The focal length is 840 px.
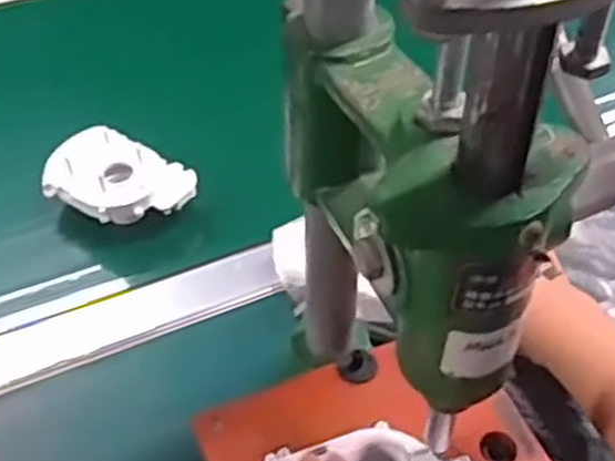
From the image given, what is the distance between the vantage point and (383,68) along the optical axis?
0.321 metres

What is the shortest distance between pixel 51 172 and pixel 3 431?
185 mm

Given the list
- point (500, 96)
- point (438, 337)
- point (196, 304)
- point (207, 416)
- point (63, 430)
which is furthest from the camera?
point (196, 304)

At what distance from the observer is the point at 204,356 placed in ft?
1.716

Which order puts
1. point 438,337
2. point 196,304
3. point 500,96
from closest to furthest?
point 500,96 → point 438,337 → point 196,304

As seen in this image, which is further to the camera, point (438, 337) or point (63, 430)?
point (63, 430)

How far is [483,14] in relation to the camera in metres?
0.196

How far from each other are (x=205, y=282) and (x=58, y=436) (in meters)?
0.136

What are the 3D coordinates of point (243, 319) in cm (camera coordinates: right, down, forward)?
(-4.1, 5.6, 54.4)

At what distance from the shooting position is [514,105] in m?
0.237

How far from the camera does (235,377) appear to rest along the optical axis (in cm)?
50.8

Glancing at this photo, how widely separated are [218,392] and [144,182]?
168 millimetres

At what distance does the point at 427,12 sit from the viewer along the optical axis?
0.196 meters

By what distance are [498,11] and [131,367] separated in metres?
0.385

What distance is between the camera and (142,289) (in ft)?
1.868

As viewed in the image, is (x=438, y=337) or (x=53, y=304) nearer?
(x=438, y=337)

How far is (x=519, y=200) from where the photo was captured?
25.5cm

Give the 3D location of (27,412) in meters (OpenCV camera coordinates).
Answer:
(-0.165, 0.106, 0.503)

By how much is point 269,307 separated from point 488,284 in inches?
11.63

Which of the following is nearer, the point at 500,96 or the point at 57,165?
the point at 500,96

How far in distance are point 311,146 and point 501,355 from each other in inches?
4.80

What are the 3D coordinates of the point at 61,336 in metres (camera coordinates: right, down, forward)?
(-0.158, 0.067, 0.544)

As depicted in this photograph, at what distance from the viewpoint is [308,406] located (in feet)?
1.416
